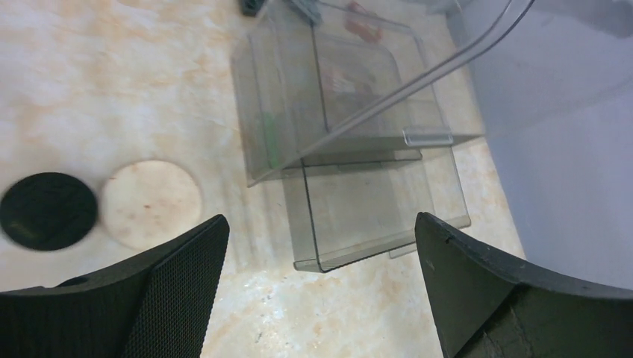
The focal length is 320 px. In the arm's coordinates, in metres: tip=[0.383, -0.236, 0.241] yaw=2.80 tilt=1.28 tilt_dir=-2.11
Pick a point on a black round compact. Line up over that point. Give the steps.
Black round compact: pixel (49, 201)
Where the gripper would land: (202, 261)
Offset right in the image: about -0.128 m
Offset up in the image: about 0.035 m
Image right, in the arm's axes = (cos(yaw), sin(yaw)) = (cos(2.80), sin(2.80)) = (-0.942, 0.335)
Image up, in the arm's axes = (-sin(yaw), cos(yaw)) = (-0.335, -0.942)
Move = offset right * image right + offset up * image up = -0.128 * (-0.942, 0.335) + 0.035 * (-0.335, -0.942) = (0.109, -0.076) m
Target = tip + move = (0.383, -0.236) + (0.109, -0.076) = (0.492, -0.312) m
Length of the move = sqrt(0.109^2 + (-0.076)^2) = 0.133 m
Lined up to begin with (within 0.02 m)? 0.133 >= 0.02, so no
